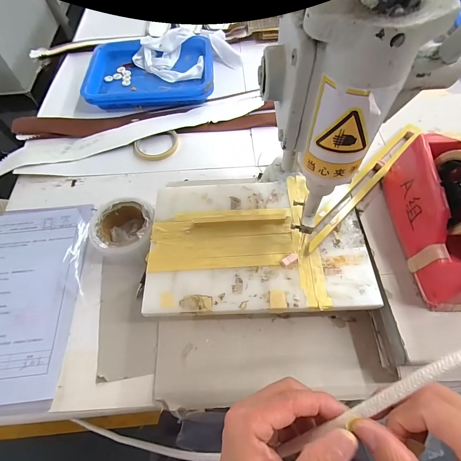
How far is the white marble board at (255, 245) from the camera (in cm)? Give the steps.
Edge pixels: (145, 271), (371, 262)
Actual size ≈ 31.6 cm
Apparent size = √((371 - 145)² + (271 - 262)²) = 226 px
Focal length ≈ 280 px
Depth = focal length · actual size / apparent size = 280 · 31.6 / 226 = 39.2 cm
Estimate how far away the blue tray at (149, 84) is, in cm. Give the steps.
Edge pixels: (83, 79), (213, 68)
Actual size ≈ 30.7 cm
Apparent size = √((213 - 83)² + (79 - 68)²) = 130 px
Depth = focal length · actual size / apparent size = 280 · 30.7 / 130 = 66.1 cm
